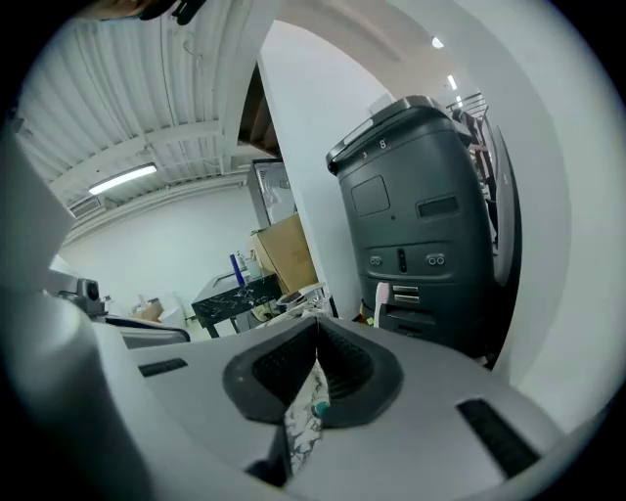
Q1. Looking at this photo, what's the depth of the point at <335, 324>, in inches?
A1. About 3.7 in from the camera.

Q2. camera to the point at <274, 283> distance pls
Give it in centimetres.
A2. Approximately 84.9 cm.

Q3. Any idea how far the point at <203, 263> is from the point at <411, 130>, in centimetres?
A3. approx 357.3 cm

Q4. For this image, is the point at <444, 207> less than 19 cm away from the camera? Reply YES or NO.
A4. NO

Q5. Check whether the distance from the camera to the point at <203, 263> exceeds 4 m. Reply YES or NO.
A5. NO

